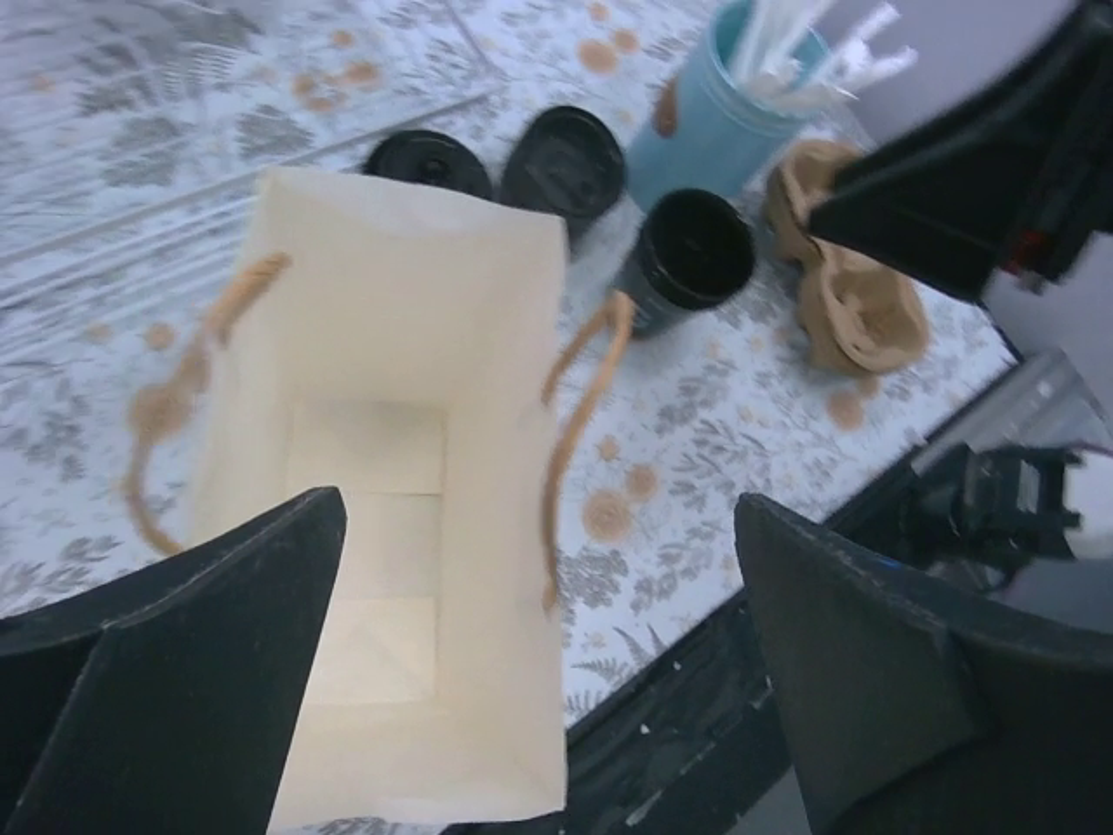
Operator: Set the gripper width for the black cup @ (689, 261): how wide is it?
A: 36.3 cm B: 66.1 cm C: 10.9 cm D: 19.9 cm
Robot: C
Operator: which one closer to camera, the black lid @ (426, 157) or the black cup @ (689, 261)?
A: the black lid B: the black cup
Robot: A
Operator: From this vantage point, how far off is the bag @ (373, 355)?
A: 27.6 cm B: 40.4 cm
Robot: B
